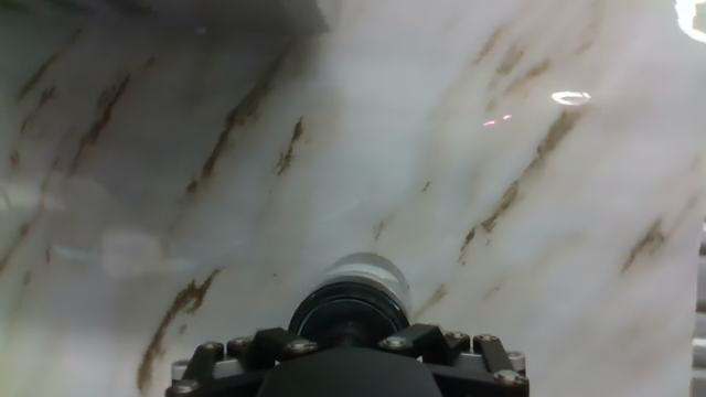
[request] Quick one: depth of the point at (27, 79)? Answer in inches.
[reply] About 14.9 inches from the camera.
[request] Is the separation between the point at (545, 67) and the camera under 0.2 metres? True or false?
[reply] False.
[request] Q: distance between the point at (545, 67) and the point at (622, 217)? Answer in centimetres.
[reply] About 11.5 centimetres.
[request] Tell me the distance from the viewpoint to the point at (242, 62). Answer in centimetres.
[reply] I'd estimate 36.4 centimetres.
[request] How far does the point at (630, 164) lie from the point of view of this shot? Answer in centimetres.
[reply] That's 33.8 centimetres.
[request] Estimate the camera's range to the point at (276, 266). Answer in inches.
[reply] Roughly 14.3 inches from the viewpoint.
